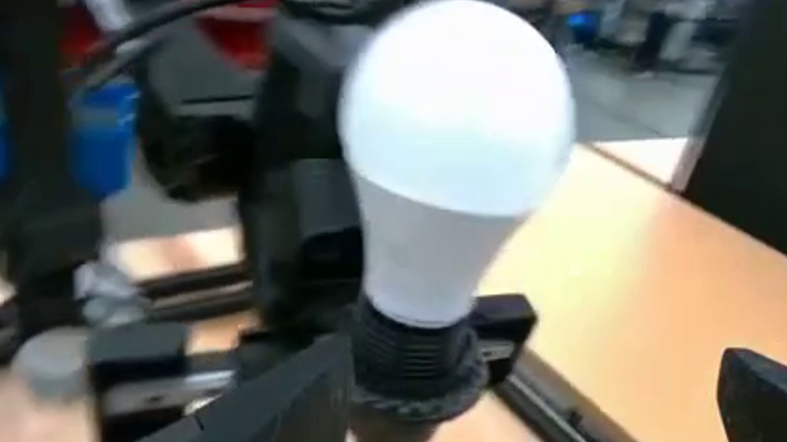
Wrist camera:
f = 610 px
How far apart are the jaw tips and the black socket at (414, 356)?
approximately 7.8 cm
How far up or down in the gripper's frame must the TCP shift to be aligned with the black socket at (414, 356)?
3.4 cm down
